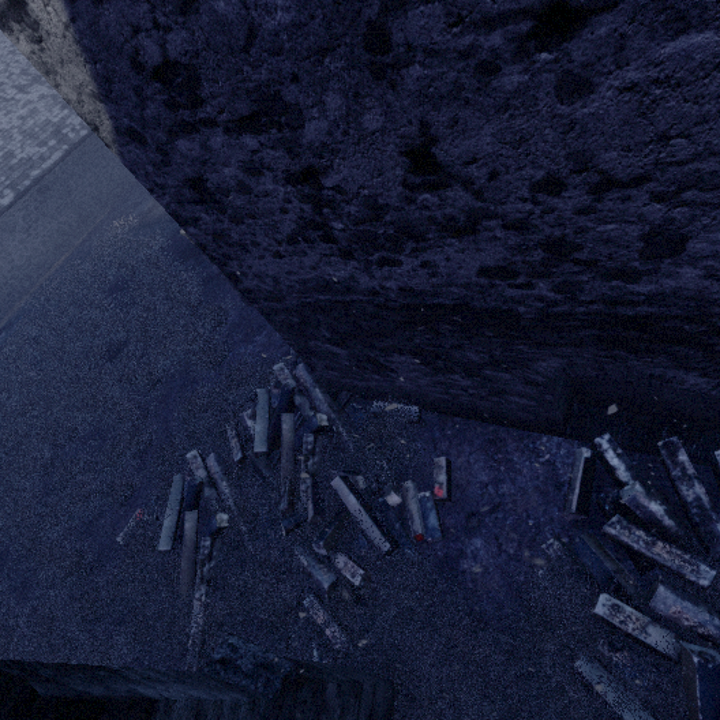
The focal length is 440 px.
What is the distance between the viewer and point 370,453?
5850 millimetres

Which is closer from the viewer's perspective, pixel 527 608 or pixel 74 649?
pixel 527 608

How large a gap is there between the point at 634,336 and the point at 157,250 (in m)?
13.6

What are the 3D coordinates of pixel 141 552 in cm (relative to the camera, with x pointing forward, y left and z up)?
(652, 331, -289)

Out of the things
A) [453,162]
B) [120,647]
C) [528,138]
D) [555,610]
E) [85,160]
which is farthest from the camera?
[85,160]

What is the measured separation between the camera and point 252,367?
8123 millimetres

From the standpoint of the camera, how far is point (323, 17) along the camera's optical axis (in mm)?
2162

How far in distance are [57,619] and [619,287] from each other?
836 cm

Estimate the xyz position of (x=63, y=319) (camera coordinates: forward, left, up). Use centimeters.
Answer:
(1399, 988, 135)

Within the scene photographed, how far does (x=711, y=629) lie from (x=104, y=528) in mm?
8418

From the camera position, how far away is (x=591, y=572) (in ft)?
13.8

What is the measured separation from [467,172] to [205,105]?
193 centimetres

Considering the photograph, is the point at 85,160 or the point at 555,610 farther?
the point at 85,160

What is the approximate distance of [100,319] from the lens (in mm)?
12523

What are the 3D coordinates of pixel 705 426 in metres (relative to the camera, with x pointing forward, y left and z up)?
(4.50, -3.40, -0.64)

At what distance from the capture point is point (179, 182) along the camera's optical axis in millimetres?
3964

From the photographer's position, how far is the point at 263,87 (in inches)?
106

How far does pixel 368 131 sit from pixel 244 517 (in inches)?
204

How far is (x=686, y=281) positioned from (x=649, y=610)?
2.80 m

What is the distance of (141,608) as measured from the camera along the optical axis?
6119 mm

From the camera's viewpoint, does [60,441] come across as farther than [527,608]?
Yes

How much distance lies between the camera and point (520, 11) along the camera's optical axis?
71.8 inches

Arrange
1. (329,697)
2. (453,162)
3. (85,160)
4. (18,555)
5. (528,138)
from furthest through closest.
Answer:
(85,160) > (18,555) > (329,697) > (453,162) > (528,138)
